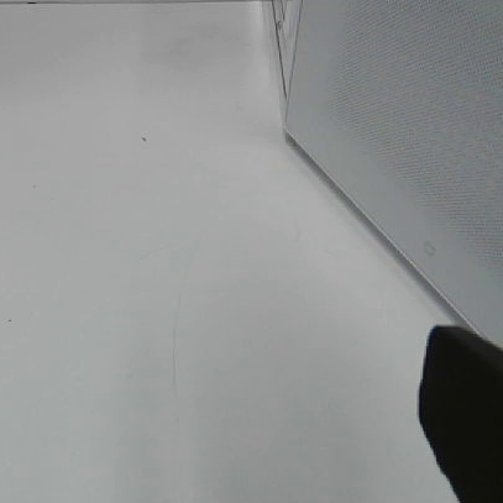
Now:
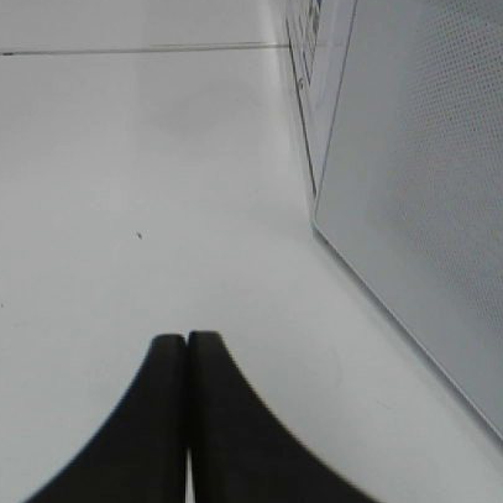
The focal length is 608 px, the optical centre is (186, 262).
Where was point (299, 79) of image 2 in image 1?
[278, 22]
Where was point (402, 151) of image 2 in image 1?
[344, 51]
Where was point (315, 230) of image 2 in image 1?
[286, 134]
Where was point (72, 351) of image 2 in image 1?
[91, 219]
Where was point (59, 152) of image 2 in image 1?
[77, 79]
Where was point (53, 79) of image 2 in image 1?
[71, 23]
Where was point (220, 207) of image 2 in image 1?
[209, 120]
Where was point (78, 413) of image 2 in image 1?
[97, 259]
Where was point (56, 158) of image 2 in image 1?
[74, 83]
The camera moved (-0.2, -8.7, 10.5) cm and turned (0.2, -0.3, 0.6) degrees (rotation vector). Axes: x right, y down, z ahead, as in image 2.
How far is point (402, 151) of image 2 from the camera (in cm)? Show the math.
In image 1: (344, 51)
Lens distortion: small
Corrected for the turn = (344, 51) rotated by (-0.2, 0.3, -0.6) degrees = (345, 51)
Shift in y = 51 - 151 = -100 px
Pixels from centre = 51 - 262 = -211 px
Depth = (focal length * move down - pixels from centre * move ahead) / shift = (608 * (-8.7) - (-211) * 10.5) / (-100) = (-5289.6 - (-2215.5)) / (-100) = -3074.1 / (-100) = 30.7 cm
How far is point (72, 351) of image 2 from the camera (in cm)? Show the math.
In image 1: (91, 219)
Lens distortion: small
Corrected for the turn = (91, 219) rotated by (-0.2, 0.3, -0.6) degrees = (94, 222)
Shift in y = 222 - 351 = -129 px
Pixels from centre = 222 - 262 = -40 px
Depth = (focal length * move down - pixels from centre * move ahead) / shift = (608 * (-8.7) - (-40) * 10.5) / (-129) = (-5289.6 - (-420)) / (-129) = -4869.6 / (-129) = 37.7 cm
